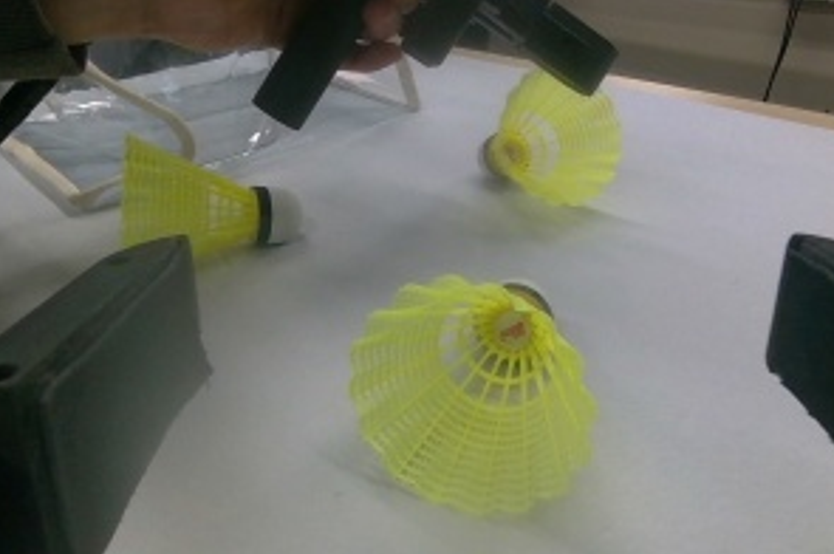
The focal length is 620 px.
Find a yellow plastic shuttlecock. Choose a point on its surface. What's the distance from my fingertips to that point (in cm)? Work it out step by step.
Where the fingertips would meet: pixel (477, 252), depth ≈ 11.2 cm
Yellow plastic shuttlecock: pixel (182, 199), depth ≈ 25.2 cm
Ahead = object depth − fingertip depth = 25.2 − 11.2 = 14.0 cm
Right of the fingertips ≈ -11.0 cm
Down from the fingertips ≈ -1.4 cm
Total distance = √(ahead² + right² + down²) = √(14.0² + (-11.0)² + (-1.4)²) = 17.9 cm
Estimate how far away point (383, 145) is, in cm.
40.1
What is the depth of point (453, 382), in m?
0.19
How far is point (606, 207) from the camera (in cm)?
31.3
